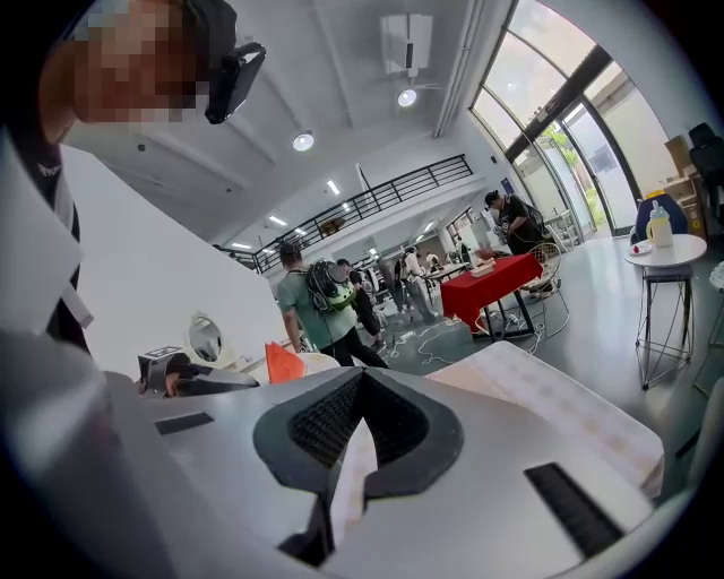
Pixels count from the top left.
how far is it the spot at pixel (221, 216) to the spot at pixel (210, 311)
Answer in meters. approx 5.83 meters
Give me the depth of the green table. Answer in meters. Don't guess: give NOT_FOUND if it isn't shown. NOT_FOUND
distance from camera to the spot at pixel (462, 192) (meters)? Maybe 4.07 meters.
Compared with the red-clothed table, is the spot at pixel (476, 206) farther from the camera? Yes or no? Don't guess: give NOT_FOUND if it isn't shown. Yes.
